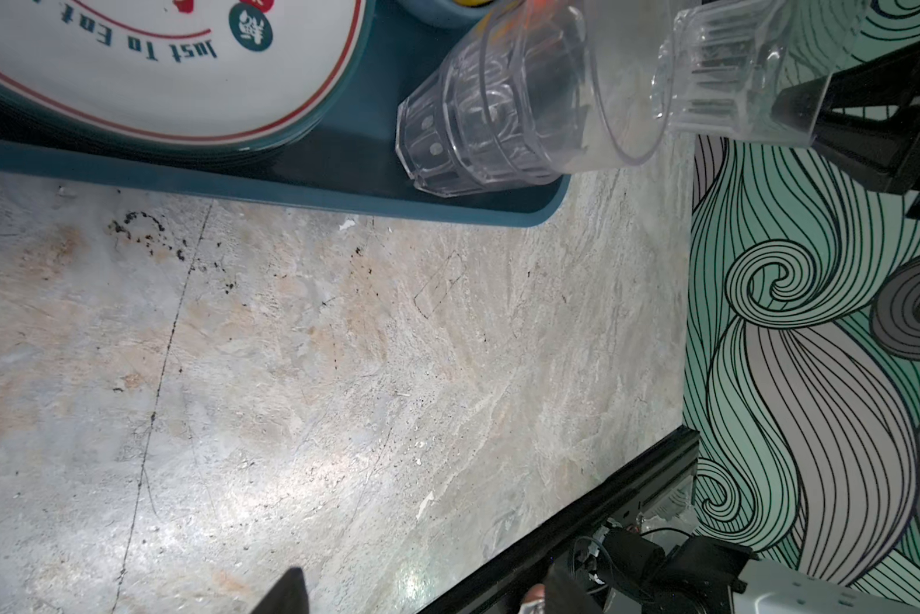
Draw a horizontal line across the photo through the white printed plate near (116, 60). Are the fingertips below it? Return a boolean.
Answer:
true
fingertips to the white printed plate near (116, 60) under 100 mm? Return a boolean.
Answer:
false
